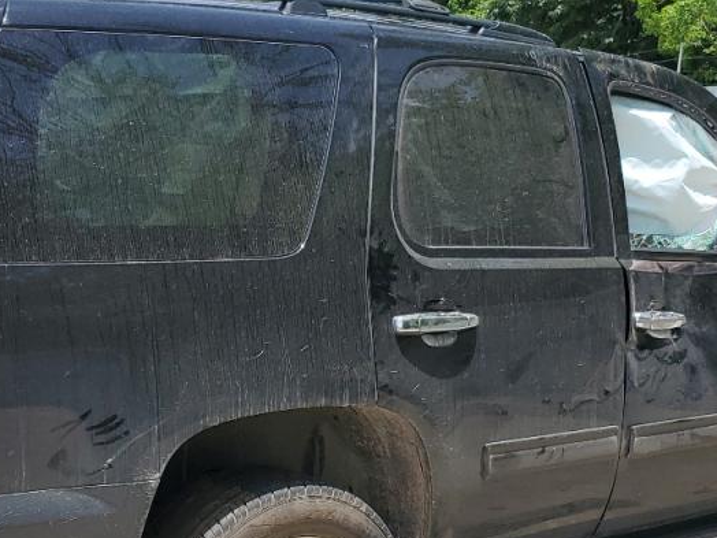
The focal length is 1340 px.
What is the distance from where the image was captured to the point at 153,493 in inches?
118

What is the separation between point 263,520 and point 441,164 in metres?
1.12

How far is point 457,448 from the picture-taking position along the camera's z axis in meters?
3.58

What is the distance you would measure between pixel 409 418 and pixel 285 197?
667 mm

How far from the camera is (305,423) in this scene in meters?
3.47

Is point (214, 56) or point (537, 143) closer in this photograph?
point (214, 56)

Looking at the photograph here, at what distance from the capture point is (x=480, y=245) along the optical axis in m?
3.71

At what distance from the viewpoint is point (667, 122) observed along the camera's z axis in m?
4.62

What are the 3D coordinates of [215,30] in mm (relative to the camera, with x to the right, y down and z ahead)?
(-342, -562, 3250)

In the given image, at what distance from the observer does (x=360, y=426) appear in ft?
11.5

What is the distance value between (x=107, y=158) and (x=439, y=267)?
0.99 m

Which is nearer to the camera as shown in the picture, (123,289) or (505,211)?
(123,289)

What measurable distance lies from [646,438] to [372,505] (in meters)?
0.96

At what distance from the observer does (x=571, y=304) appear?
3863 millimetres

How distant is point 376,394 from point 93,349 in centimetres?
81

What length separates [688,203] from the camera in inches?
182

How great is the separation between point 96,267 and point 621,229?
1.80m

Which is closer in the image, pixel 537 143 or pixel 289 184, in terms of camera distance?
pixel 289 184

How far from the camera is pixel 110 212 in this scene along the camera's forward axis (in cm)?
298

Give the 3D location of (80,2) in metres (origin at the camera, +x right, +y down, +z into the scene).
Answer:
(-0.63, -0.60, 3.08)

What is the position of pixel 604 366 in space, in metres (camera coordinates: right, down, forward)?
(0.72, 0.29, 3.94)
